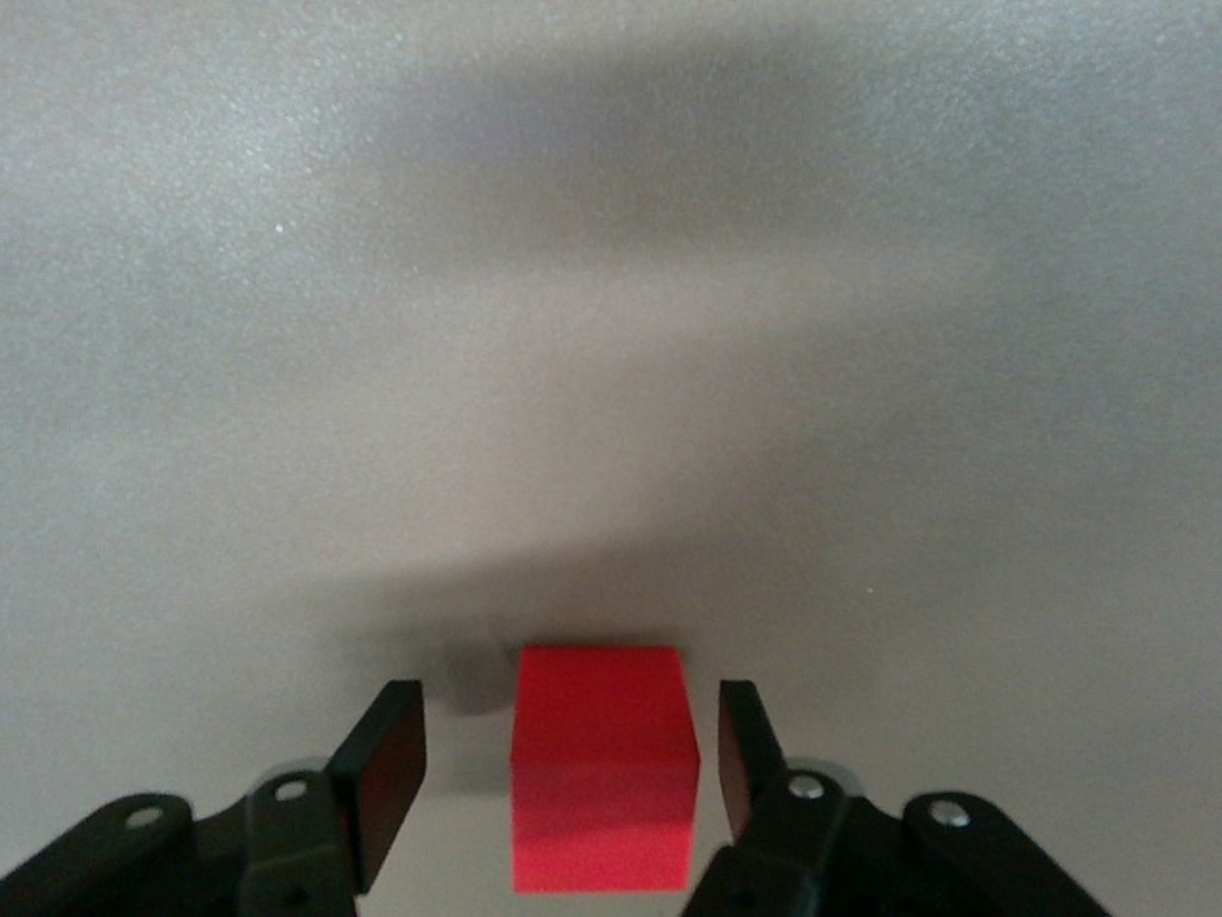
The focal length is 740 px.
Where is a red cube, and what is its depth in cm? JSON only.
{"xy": [604, 759], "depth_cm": 13.5}
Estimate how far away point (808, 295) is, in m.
0.14
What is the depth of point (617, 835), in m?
0.14
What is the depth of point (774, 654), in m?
0.17
